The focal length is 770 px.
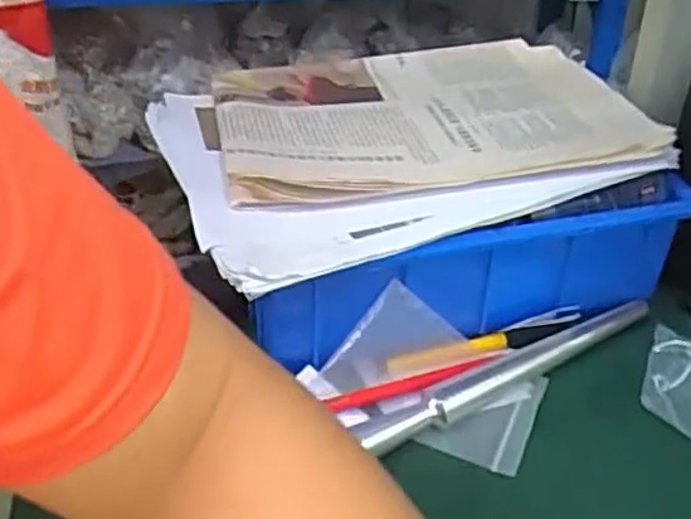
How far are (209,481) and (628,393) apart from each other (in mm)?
292

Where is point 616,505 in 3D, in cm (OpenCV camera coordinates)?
(13.7, 12.4, 39.8)

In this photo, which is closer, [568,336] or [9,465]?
[9,465]

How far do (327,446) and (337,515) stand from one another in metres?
0.023

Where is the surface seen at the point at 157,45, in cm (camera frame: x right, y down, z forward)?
(-62.7, -71.3, 252.0)

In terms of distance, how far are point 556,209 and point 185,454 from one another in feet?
0.963

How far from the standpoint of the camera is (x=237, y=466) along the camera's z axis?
261mm

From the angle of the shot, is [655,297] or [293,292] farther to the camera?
[655,297]

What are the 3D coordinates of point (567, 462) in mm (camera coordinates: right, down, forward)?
(119, 108, 420)

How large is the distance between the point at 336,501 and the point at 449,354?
221 millimetres

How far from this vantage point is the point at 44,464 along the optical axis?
221 mm

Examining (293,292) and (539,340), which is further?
(539,340)

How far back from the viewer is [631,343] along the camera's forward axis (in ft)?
1.625

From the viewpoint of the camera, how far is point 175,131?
0.563m

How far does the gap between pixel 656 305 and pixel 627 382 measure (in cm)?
9.6

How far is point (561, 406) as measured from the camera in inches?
17.80

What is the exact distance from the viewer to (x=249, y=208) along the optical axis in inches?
18.17

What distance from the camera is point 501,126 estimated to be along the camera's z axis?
525 mm

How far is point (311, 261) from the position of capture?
0.411 meters

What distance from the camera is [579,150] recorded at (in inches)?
19.24

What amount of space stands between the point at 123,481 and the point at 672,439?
1.026 feet

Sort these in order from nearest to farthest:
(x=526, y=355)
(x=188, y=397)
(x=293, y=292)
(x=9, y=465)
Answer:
(x=9, y=465)
(x=188, y=397)
(x=293, y=292)
(x=526, y=355)

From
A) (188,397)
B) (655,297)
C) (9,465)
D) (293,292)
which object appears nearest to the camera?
(9,465)
